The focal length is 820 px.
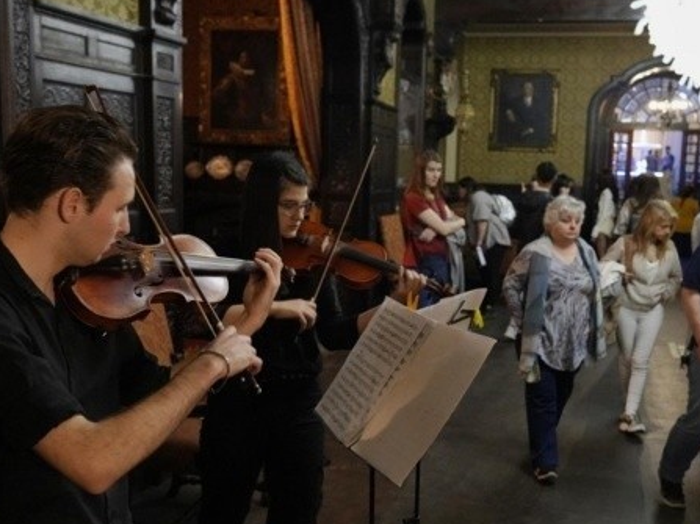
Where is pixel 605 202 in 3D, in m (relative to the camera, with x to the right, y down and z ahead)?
(3.08, -0.72, 9.86)

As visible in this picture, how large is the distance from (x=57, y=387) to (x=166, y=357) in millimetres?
2288

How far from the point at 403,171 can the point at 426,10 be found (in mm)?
1969

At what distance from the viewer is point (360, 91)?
22.6ft

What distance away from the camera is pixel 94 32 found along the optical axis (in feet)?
10.9

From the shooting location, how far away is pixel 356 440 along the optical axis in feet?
6.64

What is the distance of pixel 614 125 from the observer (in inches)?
547

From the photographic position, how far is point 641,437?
484 centimetres

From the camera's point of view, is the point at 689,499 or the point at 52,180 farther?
the point at 689,499

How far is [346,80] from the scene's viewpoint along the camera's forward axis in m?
6.94

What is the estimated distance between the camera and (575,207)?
13.5 feet

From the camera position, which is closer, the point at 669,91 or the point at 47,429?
the point at 47,429

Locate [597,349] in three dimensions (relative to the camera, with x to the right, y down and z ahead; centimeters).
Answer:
(130, 46, 425)

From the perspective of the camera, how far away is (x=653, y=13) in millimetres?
4053

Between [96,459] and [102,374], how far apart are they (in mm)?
303

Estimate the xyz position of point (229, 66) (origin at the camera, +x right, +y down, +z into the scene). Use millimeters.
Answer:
(-929, -1512, 6502)

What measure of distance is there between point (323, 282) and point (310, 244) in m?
0.17

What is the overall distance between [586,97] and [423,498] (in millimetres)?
10712

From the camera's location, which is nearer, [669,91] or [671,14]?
[671,14]

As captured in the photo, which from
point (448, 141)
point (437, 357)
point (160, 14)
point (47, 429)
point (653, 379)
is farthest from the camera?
point (448, 141)

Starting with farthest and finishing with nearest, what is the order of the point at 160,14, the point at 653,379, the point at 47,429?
the point at 653,379
the point at 160,14
the point at 47,429

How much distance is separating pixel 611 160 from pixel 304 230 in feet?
39.4

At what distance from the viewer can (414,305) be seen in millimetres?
5981
